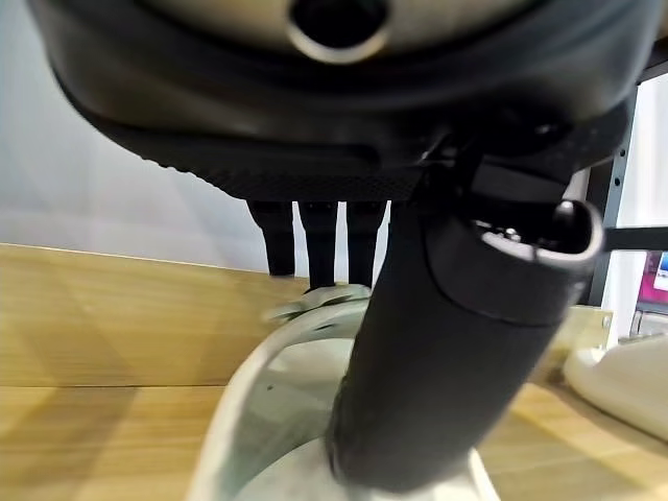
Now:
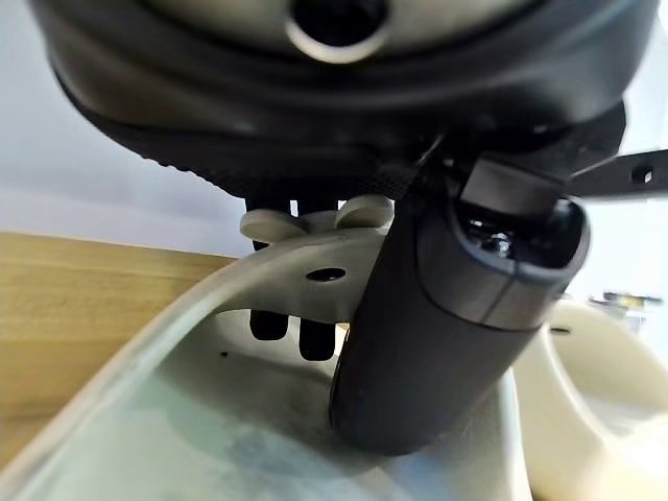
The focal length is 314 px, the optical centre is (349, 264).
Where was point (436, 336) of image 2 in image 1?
on the gripper
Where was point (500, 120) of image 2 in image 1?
on the gripper
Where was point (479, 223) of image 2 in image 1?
on the gripper
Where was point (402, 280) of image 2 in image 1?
on the gripper
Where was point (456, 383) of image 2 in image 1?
on the gripper
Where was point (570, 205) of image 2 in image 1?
on the gripper
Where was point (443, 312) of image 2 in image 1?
on the gripper
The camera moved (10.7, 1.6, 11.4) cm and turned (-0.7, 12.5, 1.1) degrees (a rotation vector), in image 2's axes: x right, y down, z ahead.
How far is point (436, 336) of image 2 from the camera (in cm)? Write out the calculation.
Same point in image 1: it moves with the camera, so can't triangulate
Depth by eye ~ 6.3 cm
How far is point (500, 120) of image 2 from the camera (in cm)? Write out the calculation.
Same point in image 1: it moves with the camera, so can't triangulate
Depth by eye ~ 5.3 cm
